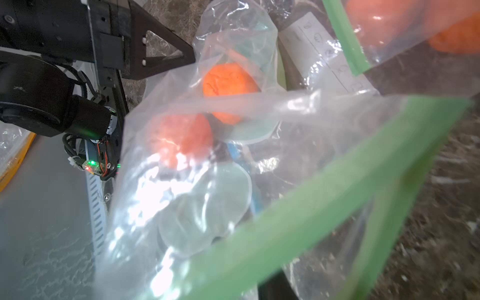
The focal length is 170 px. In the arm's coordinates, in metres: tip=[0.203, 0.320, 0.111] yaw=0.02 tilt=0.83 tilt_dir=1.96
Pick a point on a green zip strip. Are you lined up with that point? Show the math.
Green zip strip: at (357, 60)
Going straight down, the gripper lands at: (273, 225)
Error right in the picture ≈ 0.086 m
Error up in the picture ≈ 0.126 m
Picture right, in the arm's axes = (cos(yaw), sin(yaw)) = (cos(0.02), sin(0.02)) = (1.000, 0.020)
Picture up, in the arm's axes = (-sin(yaw), cos(yaw)) = (-0.020, 1.000)
Move = error right × picture right + error up × picture up = 0.086 × (1.000, 0.020) + 0.126 × (-0.020, 1.000) = (0.083, 0.128) m
Target = tip + move = (0.203, 0.320) + (0.083, 0.128) = (0.286, 0.448) m
Length of the move = √(0.083² + 0.128²) = 0.153 m
Lined up (within 0.02 m)? 0.153 ≥ 0.02, so no
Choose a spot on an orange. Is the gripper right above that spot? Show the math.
Orange: at (227, 80)
Going straight down, the gripper lands at: (273, 225)
Error right in the picture ≈ -0.034 m
Error up in the picture ≈ 0.143 m
Picture right, in the arm's axes = (cos(yaw), sin(yaw)) = (cos(0.02), sin(0.02)) = (1.000, 0.020)
Picture up, in the arm's axes = (-sin(yaw), cos(yaw)) = (-0.020, 1.000)
Move = error right × picture right + error up × picture up = -0.034 × (1.000, 0.020) + 0.143 × (-0.020, 1.000) = (-0.037, 0.142) m
Target = tip + move = (0.203, 0.320) + (-0.037, 0.142) = (0.166, 0.462) m
Length of the move = √((-0.037)² + 0.142²) = 0.147 m
Lined up (within 0.02 m)? 0.147 ≥ 0.02, so no
